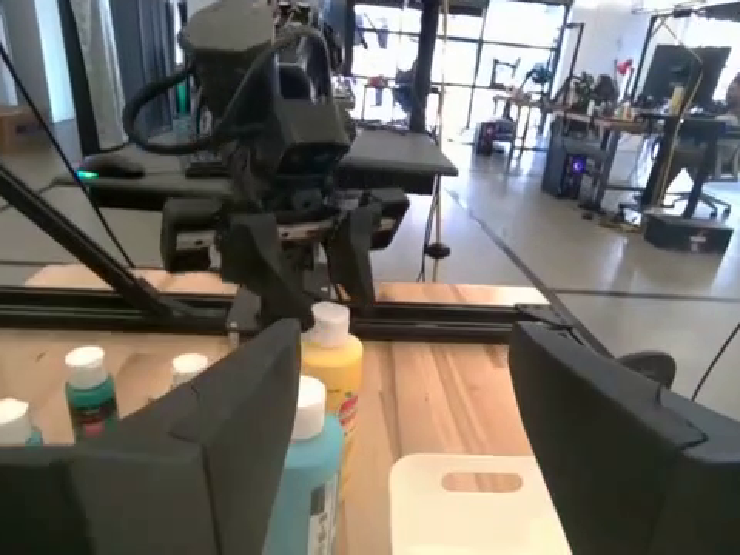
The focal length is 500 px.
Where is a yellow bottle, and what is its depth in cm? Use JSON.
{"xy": [330, 346], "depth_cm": 32.9}
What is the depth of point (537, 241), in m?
3.806
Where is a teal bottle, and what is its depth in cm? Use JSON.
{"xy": [90, 392], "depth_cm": 37.2}
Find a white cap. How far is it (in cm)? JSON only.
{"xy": [310, 415], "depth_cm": 24.8}
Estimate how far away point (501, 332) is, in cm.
64.0
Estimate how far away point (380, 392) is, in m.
0.527
